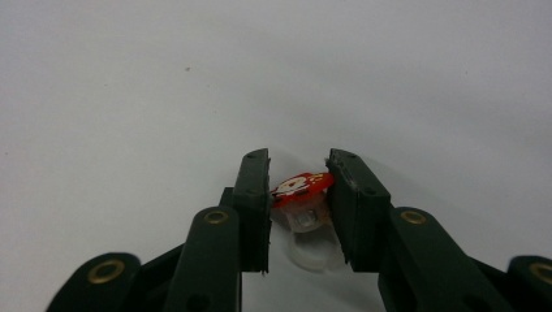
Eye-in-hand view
Q: As seen in the photo, which lies farther from the camera: point (190, 115) or point (300, 216)?
A: point (190, 115)
Q: As seen in the photo, which lies farther from the camera: point (473, 61) or point (91, 31)?
A: point (91, 31)
Q: How much is the distance from point (227, 48) to point (91, 31)? Use cm.
A: 7.1 cm
Q: I'm wondering how far point (473, 61) is from point (300, 216). Use cm.
A: 10.1 cm
Q: Estimate the camera's range to point (210, 176). Use cm.
A: 11.5 cm
Q: Point (210, 176) from point (155, 95), distance? Use cm.
A: 4.6 cm
Q: How far does the camera sit from point (227, 48)? Use cm.
A: 13.1 cm
